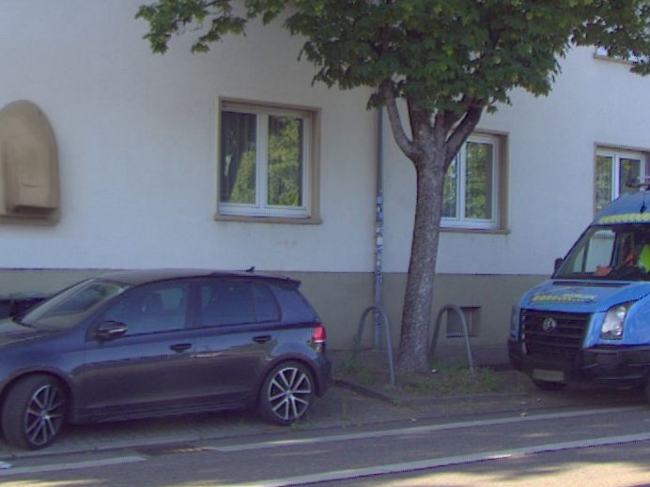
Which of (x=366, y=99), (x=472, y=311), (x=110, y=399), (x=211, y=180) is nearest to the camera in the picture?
(x=110, y=399)

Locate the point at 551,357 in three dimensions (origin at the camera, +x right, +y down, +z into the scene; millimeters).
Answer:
(2608, 1268, 10934)

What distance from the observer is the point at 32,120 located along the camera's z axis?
12140 mm

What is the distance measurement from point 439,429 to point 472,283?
720cm

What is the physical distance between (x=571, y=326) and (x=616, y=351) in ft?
1.98

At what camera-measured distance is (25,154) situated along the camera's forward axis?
12.1m

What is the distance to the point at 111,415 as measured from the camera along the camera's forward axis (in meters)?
8.09

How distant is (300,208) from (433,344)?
10.2ft

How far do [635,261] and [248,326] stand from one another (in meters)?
6.03

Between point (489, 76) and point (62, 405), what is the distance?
6166mm

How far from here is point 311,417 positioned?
374 inches

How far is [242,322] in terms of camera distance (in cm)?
891

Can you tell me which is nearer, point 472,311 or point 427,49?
point 427,49

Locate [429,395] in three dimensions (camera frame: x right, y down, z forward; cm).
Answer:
(118, 166, 1063)

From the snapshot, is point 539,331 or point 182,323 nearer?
point 182,323

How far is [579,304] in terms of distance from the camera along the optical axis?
35.4 ft

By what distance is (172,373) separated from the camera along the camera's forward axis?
8319 mm

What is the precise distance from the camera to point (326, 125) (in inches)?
557

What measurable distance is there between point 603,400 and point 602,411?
1089mm

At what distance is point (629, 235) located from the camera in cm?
1303

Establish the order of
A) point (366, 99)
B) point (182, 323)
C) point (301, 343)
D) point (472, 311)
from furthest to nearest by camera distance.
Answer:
point (472, 311) > point (366, 99) > point (301, 343) > point (182, 323)

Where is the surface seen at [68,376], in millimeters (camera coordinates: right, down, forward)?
(-2187, 1090, 7698)

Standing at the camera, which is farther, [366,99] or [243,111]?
[243,111]
